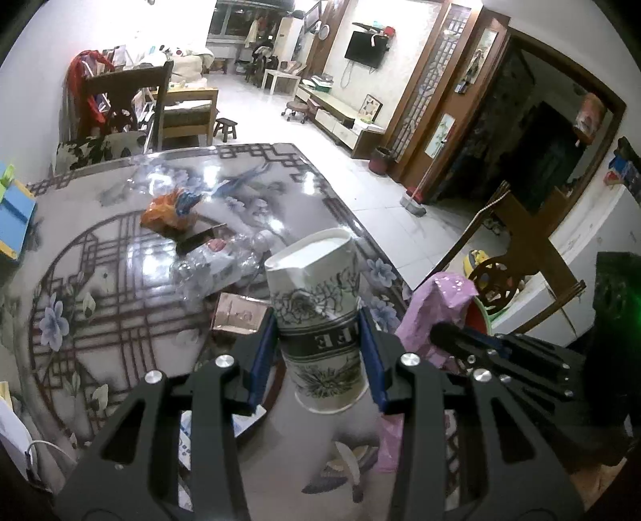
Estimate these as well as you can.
Out of point (198, 404) and point (337, 138), which one is the farther away? point (337, 138)
point (163, 390) vs point (286, 297), which is further away point (286, 297)
Point (301, 115) is it farther from camera than point (239, 330)? yes
How far would I have to move to get from point (286, 297) to point (163, 390) in a straight line in cm? Number only. 6.5
I need to know if point (255, 95) is closer than 700 cm to the camera. yes
